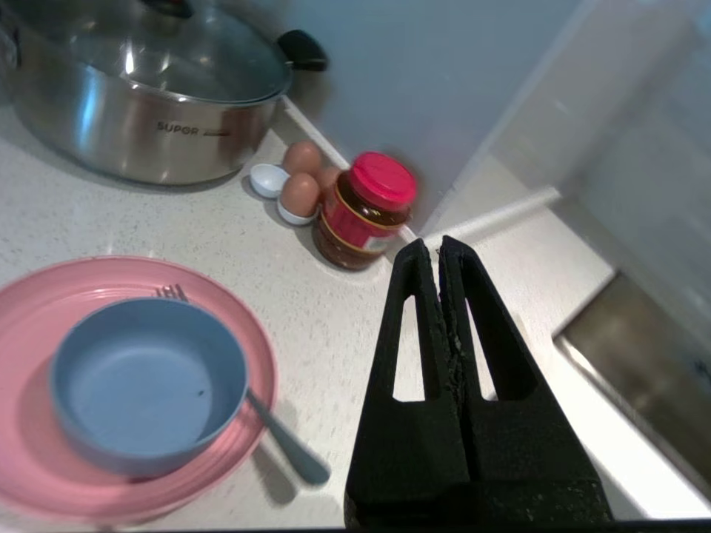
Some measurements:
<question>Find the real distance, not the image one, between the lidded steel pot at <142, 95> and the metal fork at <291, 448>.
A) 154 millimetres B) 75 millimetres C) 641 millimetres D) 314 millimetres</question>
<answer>D) 314 millimetres</answer>
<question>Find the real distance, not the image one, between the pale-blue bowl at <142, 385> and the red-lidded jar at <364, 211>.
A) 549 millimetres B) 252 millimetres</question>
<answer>B) 252 millimetres</answer>
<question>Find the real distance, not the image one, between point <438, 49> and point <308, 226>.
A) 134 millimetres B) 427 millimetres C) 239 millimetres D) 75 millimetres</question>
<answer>C) 239 millimetres</answer>
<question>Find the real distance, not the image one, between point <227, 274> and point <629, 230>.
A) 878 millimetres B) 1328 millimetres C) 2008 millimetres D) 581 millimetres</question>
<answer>A) 878 millimetres</answer>
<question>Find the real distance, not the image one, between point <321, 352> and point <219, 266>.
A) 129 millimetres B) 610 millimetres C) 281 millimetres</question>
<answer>A) 129 millimetres</answer>
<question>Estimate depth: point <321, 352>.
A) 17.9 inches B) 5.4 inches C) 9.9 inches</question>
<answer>A) 17.9 inches</answer>
